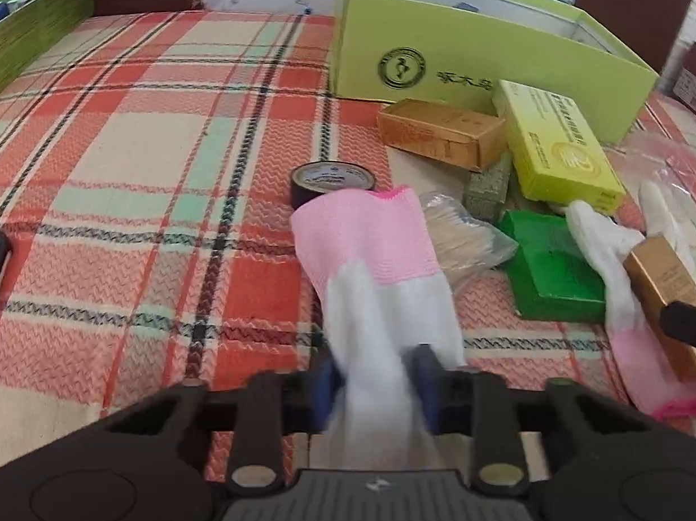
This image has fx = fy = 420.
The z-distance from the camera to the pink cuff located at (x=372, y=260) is 16.7 cm.
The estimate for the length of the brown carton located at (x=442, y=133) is 8.8 cm.
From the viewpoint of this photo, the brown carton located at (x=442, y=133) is 24.5 cm away.
